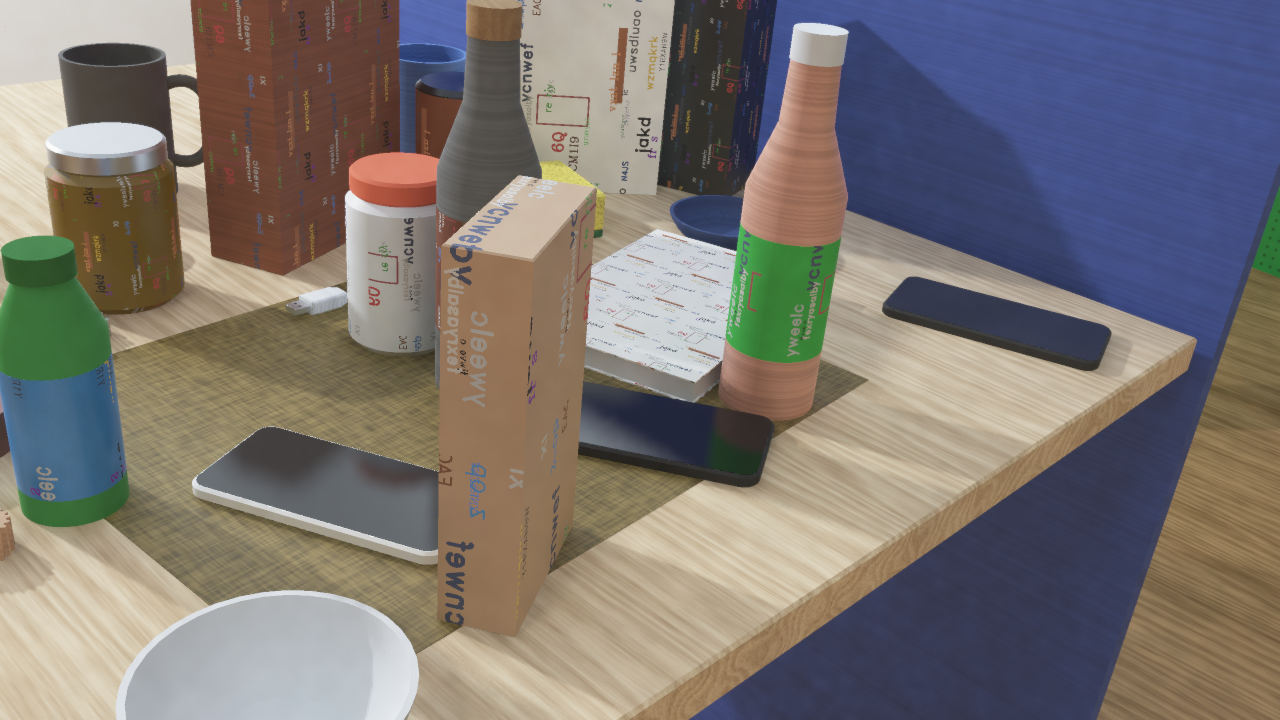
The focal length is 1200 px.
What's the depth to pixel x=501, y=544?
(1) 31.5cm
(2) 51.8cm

(2) 51.8cm

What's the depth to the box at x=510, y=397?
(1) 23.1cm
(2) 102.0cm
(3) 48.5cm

(3) 48.5cm

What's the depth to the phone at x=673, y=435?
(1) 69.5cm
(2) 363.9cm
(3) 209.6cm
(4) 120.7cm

(1) 69.5cm

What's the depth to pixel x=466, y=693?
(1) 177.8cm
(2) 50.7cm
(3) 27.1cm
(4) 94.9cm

(2) 50.7cm

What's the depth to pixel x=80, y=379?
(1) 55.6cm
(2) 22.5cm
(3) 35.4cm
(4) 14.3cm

(1) 55.6cm

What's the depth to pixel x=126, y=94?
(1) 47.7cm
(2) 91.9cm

(2) 91.9cm

